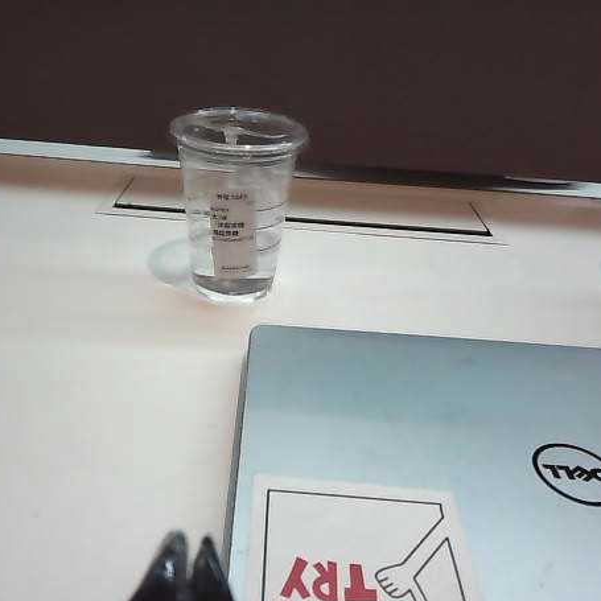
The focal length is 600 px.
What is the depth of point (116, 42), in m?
0.634
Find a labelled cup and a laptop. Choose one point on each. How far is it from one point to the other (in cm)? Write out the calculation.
Labelled cup: pixel (237, 204), depth ≈ 40.5 cm
Laptop: pixel (451, 423), depth ≈ 31.7 cm
Offset across the image ≈ 17.6 cm
Depth offset = 40.5 - 31.7 = 8.8 cm
Distance = sqrt(offset across the image^2 + depth offset^2) = sqrt(17.6^2 + 8.8^2) = 19.7 cm
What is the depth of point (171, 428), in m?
0.331
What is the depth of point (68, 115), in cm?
68.2
